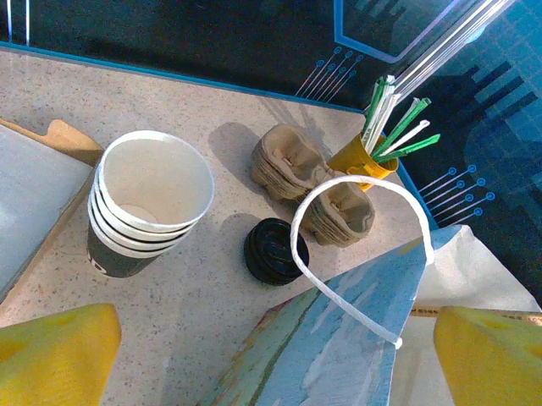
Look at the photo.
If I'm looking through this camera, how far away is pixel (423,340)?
Pixel (423,340) sits about 32.6 cm away.
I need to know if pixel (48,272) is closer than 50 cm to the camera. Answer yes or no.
Yes
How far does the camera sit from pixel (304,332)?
I'd estimate 24.3 cm.
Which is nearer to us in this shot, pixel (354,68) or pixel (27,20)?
Pixel (27,20) is nearer.
